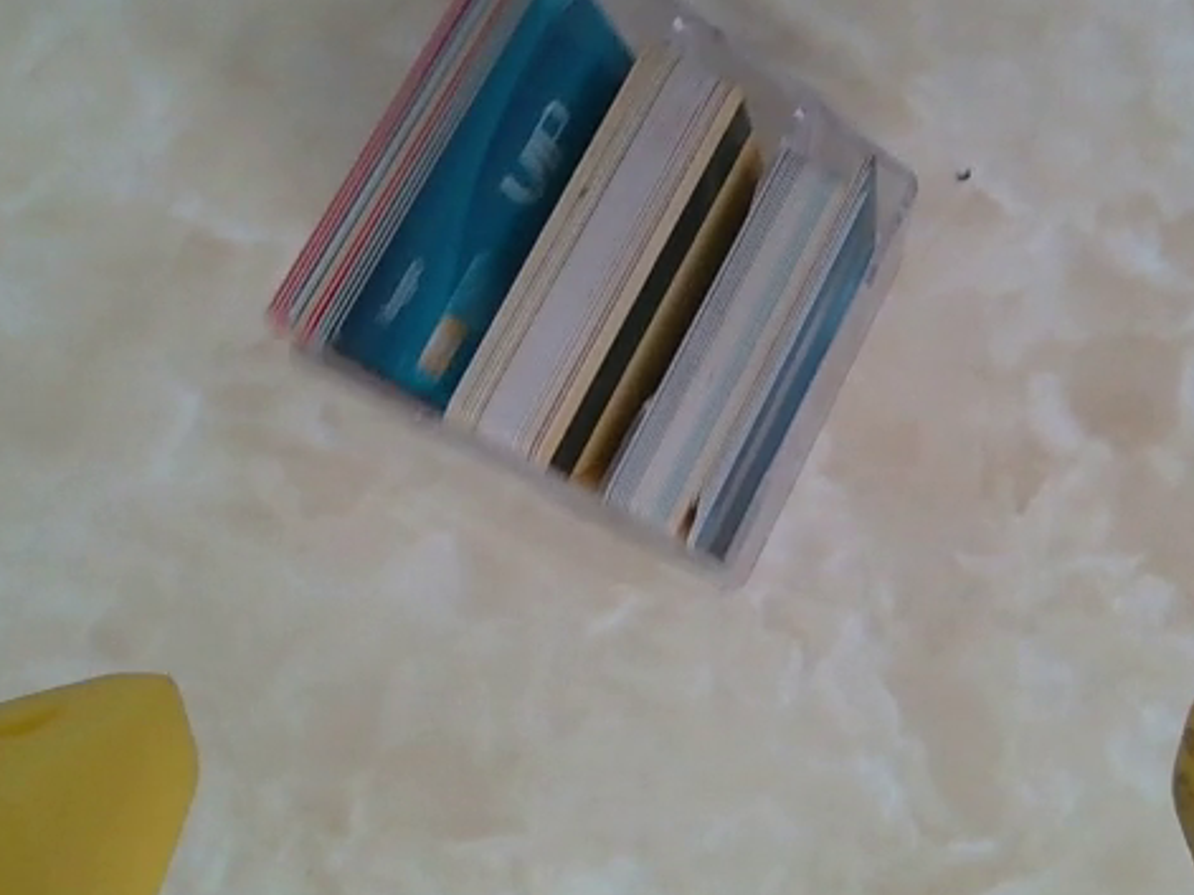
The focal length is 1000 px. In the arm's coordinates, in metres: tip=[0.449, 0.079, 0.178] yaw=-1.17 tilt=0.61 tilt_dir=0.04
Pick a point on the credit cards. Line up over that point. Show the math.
Credit cards: pixel (480, 234)
Where the gripper would land: (527, 576)
Gap right in the picture ≈ -0.016 m
Gap up in the picture ≈ 0.072 m
Picture right, in the arm's axes = (cos(yaw), sin(yaw)) = (cos(-1.17), sin(-1.17)) = (0.390, -0.921)
Picture up, in the arm's axes = (-sin(yaw), cos(yaw)) = (0.921, 0.390)
Move = gap right · picture right + gap up · picture up = -0.016 · (0.390, -0.921) + 0.072 · (0.921, 0.390) = (0.060, 0.043) m
Target = tip + move = (0.449, 0.079) + (0.060, 0.043) = (0.509, 0.122) m
Distance to move = √(0.060² + 0.043²) = 0.074 m
Already lined up (within 0.02 m)? 0.074 ≥ 0.02, so no
